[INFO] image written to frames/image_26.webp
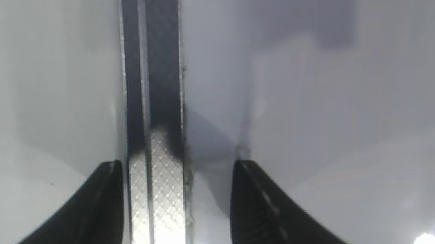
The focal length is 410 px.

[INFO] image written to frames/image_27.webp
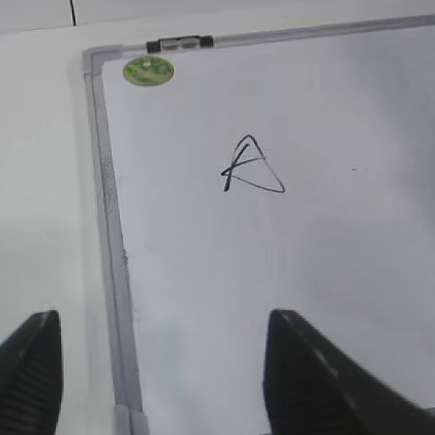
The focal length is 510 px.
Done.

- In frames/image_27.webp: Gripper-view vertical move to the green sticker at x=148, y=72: up
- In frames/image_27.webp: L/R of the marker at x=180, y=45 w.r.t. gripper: right
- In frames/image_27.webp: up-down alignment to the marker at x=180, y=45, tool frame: 4.9 cm up
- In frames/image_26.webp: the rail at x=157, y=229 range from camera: 12.0 cm
